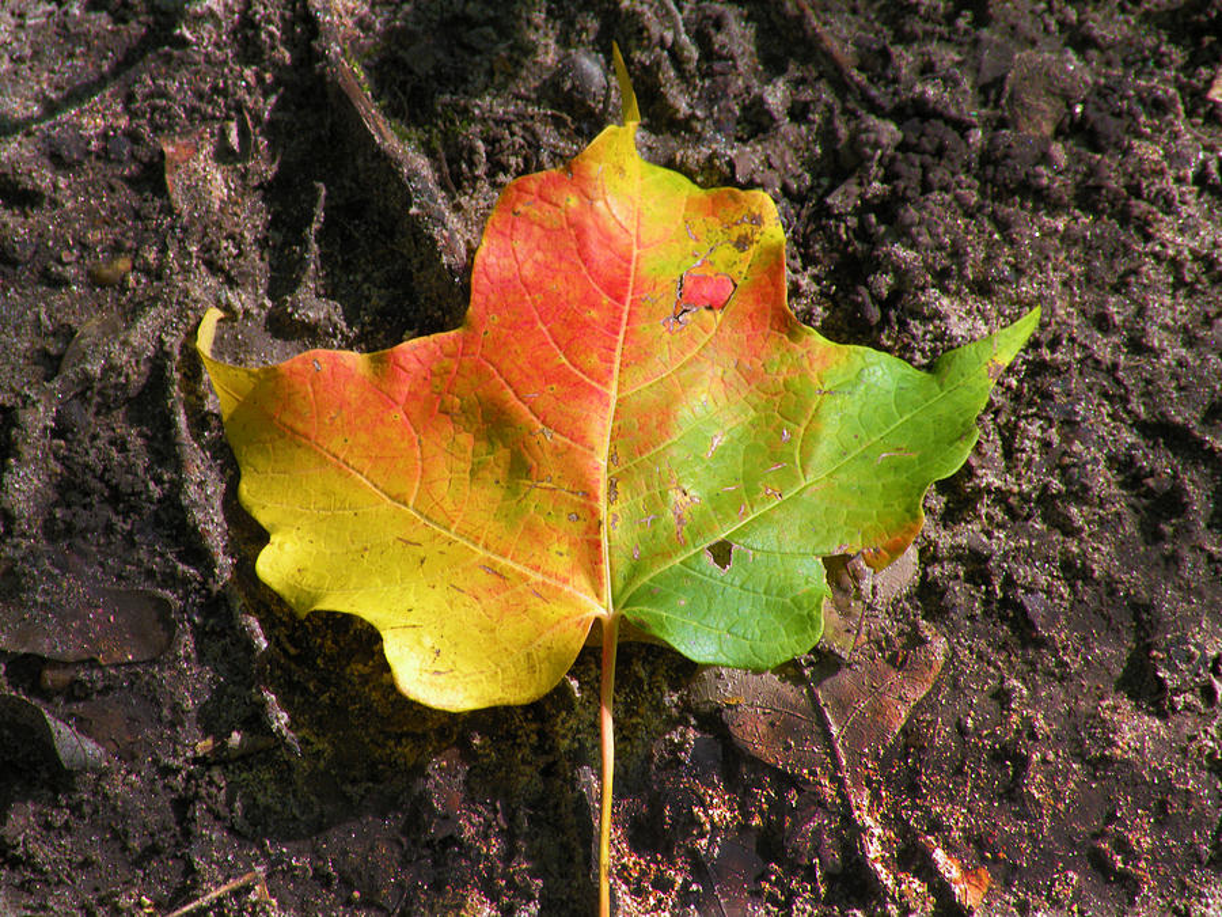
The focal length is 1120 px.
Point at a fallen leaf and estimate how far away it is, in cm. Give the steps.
Position in the image: (594, 443)
Opposite edges: (247, 504), (1028, 334)
Apparent size = √((1028 − 247)² + (504 − 334)²) = 799 px
Real size ≈ 10.0 cm
Depth = focal length × real size ÷ apparent size = 1120 × 10.0 ÷ 799 = 14.0 cm
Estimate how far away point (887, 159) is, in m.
0.172
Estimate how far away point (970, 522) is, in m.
0.160
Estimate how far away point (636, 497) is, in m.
0.141
